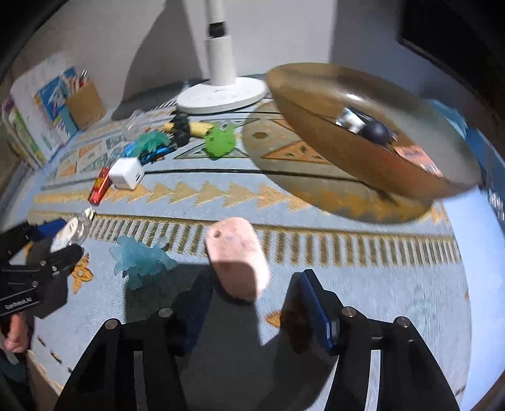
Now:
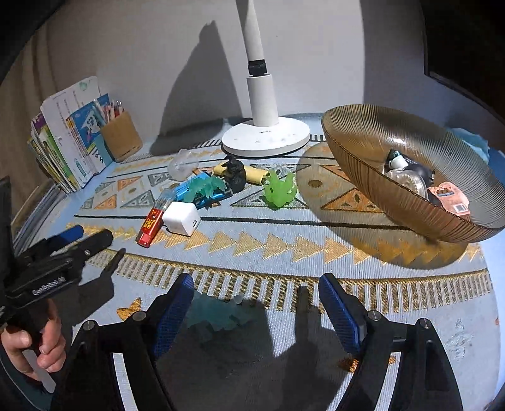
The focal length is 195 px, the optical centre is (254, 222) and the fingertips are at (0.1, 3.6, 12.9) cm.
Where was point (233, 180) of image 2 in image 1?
[177, 134]
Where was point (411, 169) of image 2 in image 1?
[369, 126]
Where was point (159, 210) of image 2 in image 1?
[108, 168]
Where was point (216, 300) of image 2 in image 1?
[147, 247]
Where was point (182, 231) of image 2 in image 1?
[125, 185]
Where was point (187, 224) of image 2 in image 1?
[130, 178]
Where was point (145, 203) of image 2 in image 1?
[101, 165]
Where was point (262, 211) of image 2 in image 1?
[202, 161]
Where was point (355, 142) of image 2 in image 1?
[307, 97]
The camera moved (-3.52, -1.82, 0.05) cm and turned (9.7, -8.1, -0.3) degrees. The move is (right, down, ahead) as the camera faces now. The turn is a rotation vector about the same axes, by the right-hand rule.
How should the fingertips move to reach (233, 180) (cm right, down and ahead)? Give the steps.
Match in image 1: (177, 134)
Lens distortion: too large to triangulate
Depth ≈ 22.3 cm
Right of the camera = (x - centre x) · depth / focal length = (233 - 254) · 22.3 / 195 = -2.4 cm
Down from the camera = (y - centre y) · depth / focal length = (180 - 222) · 22.3 / 195 = -4.8 cm
From the fingertips = (right, down, depth) - fingertips = (-2.4, -4.8, 22.3) - (0.1, 3.6, 12.9) = (-2.5, -8.4, 9.4) cm
Between the fingers? no
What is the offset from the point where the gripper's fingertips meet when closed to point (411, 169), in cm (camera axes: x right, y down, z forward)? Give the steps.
Match in image 1: (369, 126)
Lens distortion: too large to triangulate
Depth ≈ 17.5 cm
Right of the camera ≈ 19.2 cm
Down from the camera ≈ -6.5 cm
From the fingertips = (right, down, depth) - fingertips = (19.2, -6.5, 17.5) - (0.1, 3.6, 12.9) = (19.1, -10.1, 4.6) cm
Between the fingers? no
